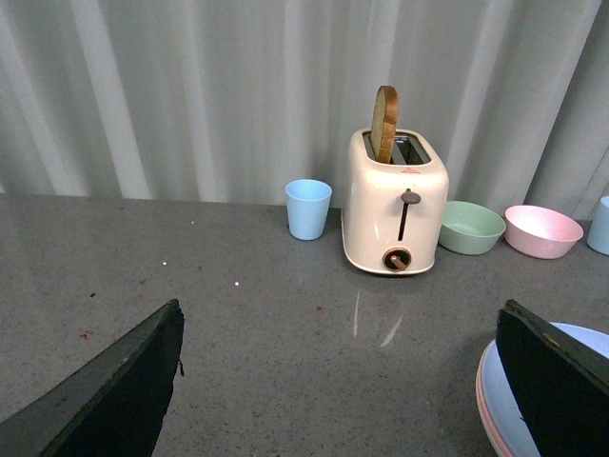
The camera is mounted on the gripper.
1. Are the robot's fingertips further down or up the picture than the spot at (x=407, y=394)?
Up.
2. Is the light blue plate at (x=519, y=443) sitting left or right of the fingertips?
Right.
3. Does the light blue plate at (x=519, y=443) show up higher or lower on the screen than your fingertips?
Lower.
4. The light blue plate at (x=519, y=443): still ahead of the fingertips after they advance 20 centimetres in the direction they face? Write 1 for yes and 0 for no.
0
